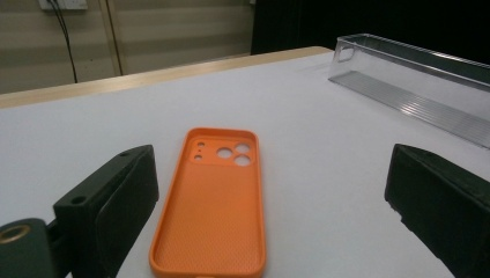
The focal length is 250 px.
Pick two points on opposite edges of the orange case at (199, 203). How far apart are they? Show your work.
True size ≈ 7.6 cm
Endpoints: (165, 203), (261, 203)
Apparent size = 261 - 165 = 96 px
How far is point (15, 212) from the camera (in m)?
0.182
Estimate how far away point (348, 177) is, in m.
0.245
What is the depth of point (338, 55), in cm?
41.9
